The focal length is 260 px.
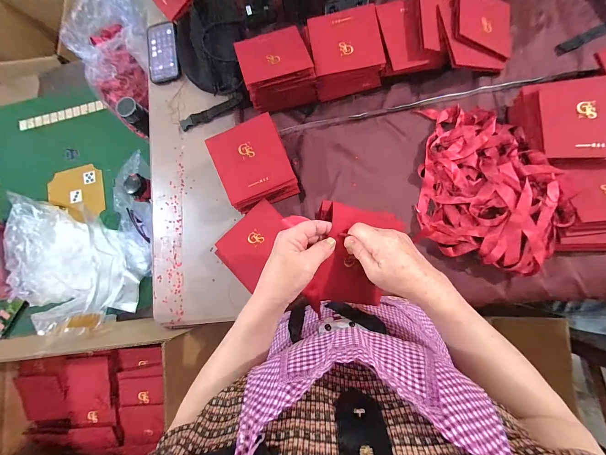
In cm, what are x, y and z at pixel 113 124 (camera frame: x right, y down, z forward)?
(-72.0, -39.3, 100.0)

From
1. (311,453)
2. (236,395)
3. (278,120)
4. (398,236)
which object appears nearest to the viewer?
(311,453)

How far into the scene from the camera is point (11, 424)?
2.367ft

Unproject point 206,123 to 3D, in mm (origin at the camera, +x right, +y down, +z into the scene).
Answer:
(-230, -249, 630)

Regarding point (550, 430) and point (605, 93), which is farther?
point (605, 93)

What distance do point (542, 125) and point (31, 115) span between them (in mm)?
1615

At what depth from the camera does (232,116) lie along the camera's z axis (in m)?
0.63

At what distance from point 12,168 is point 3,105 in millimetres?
232

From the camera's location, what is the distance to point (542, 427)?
27.1 cm

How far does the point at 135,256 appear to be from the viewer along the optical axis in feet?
2.75

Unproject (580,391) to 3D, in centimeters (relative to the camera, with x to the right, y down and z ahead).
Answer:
(119.2, 70.5, 112.9)

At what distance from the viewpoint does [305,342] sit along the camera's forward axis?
279mm

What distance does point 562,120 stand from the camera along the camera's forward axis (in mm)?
466

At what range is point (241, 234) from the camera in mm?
536

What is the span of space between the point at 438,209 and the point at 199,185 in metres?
0.53

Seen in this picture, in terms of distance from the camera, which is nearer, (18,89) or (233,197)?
(233,197)

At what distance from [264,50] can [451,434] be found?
65.6 centimetres

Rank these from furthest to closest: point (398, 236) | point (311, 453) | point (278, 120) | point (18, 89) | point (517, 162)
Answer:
point (18, 89), point (278, 120), point (517, 162), point (398, 236), point (311, 453)

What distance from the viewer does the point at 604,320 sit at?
754mm

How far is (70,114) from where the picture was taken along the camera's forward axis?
993 millimetres

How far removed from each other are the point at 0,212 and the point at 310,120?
1.25m

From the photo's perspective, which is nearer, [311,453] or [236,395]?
[311,453]

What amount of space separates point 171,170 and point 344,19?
509 mm
